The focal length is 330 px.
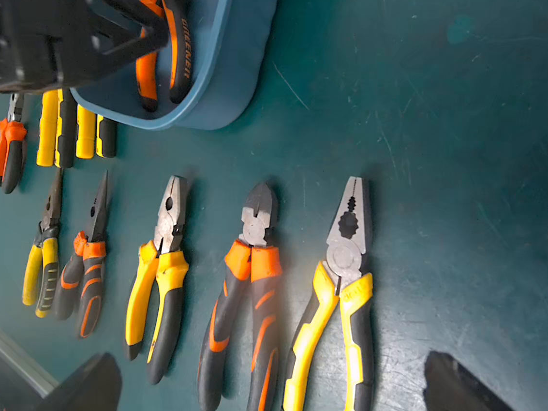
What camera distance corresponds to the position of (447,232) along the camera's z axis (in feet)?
0.593

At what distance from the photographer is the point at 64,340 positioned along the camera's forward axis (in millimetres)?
367

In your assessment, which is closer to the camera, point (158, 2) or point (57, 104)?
point (158, 2)

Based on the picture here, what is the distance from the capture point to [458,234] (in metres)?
0.178

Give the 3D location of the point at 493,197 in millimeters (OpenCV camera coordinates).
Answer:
(112, -4, 170)

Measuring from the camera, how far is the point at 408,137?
0.191m

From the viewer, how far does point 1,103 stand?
0.474 meters

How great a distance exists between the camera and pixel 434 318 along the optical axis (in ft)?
0.601

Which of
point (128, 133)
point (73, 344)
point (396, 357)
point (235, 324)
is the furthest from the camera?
point (73, 344)

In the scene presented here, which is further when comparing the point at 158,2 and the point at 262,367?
the point at 158,2

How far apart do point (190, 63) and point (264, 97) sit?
0.258 feet

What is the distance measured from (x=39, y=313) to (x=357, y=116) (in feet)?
1.316

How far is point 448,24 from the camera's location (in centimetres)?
18.1

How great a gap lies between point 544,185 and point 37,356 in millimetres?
516

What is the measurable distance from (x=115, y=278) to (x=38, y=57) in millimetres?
221

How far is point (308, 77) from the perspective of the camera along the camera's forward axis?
8.78 inches

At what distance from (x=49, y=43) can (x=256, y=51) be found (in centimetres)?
11.9

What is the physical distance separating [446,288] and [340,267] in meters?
0.056

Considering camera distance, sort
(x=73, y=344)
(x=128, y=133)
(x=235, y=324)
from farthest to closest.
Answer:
(x=73, y=344) → (x=128, y=133) → (x=235, y=324)

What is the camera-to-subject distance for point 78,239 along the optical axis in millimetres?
330

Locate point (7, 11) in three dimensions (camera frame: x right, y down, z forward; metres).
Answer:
(-0.124, -0.084, 0.144)

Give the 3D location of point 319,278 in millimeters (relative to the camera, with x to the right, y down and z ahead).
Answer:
(28, 41, 205)
